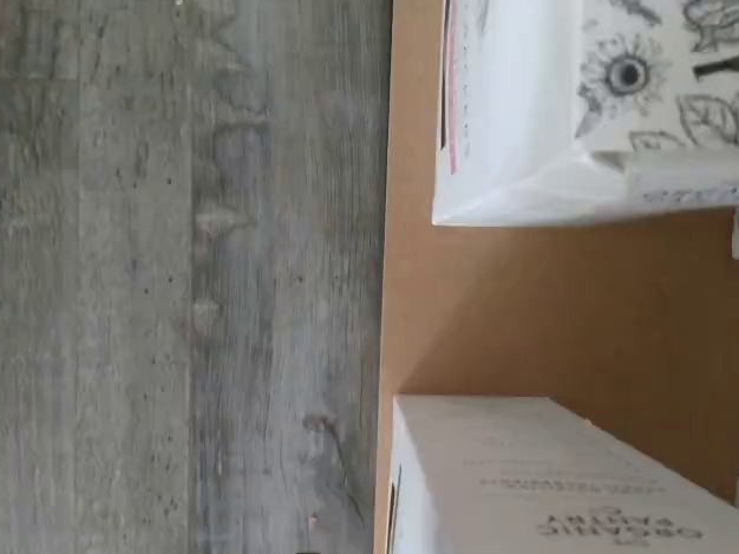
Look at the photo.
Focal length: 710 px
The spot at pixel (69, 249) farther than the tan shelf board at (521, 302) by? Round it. Around 0.06 meters.
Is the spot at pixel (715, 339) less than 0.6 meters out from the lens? Yep.
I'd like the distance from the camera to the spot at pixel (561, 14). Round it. Around 0.12 meters.
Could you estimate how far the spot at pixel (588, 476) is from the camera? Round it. Around 0.17 meters.
